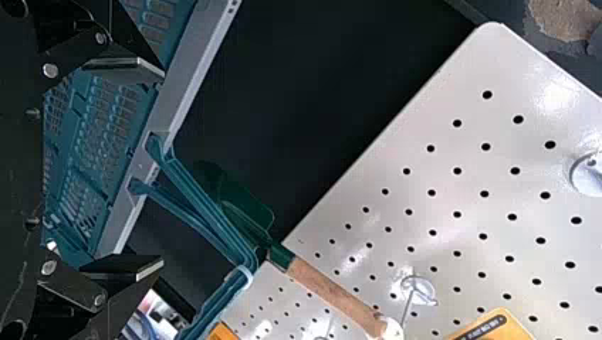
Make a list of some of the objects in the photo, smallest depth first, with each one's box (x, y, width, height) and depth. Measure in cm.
white perforated board: [223, 23, 379, 317], 26.0 cm
clear suction cup hook: [400, 275, 39, 52], 31.1 cm

